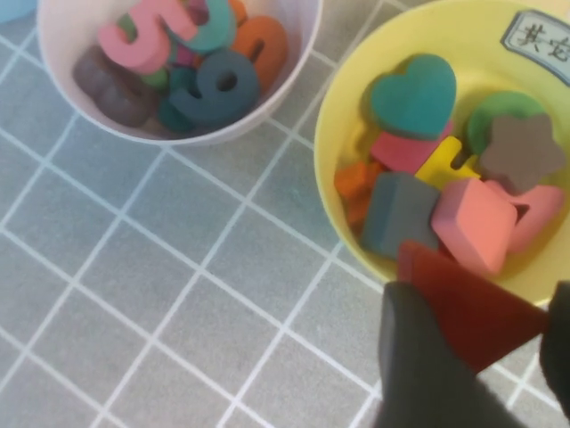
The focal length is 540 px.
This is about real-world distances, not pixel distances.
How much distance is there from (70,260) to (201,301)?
0.070 metres

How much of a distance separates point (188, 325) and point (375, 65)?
145 mm

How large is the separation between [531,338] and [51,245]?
0.745 feet

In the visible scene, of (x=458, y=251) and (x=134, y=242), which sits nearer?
(x=458, y=251)

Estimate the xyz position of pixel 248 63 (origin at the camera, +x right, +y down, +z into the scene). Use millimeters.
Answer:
(-13, -70, 240)

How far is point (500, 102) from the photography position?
0.761 feet

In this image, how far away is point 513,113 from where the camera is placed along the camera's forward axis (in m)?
0.228

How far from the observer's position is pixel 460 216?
209 mm

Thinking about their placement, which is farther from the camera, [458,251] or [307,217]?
[307,217]

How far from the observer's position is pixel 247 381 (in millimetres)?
249

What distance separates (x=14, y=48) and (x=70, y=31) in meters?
0.062

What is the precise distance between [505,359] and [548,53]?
0.130m

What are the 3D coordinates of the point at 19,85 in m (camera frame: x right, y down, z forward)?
(-0.137, -0.071, 0.287)

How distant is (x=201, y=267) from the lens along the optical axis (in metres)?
0.259

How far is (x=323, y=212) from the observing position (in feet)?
0.837

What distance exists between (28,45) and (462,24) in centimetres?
21.9

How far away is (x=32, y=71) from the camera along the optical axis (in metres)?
0.287

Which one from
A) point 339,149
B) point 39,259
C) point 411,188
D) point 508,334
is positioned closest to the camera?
point 508,334

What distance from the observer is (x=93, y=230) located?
0.270 metres

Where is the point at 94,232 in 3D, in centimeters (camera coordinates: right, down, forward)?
(-9.1, 0.6, 26.9)

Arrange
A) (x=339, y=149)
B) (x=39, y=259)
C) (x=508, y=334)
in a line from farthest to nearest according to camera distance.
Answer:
1. (x=39, y=259)
2. (x=339, y=149)
3. (x=508, y=334)

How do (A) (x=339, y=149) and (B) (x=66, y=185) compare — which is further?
(B) (x=66, y=185)

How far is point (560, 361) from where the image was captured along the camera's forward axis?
0.109m
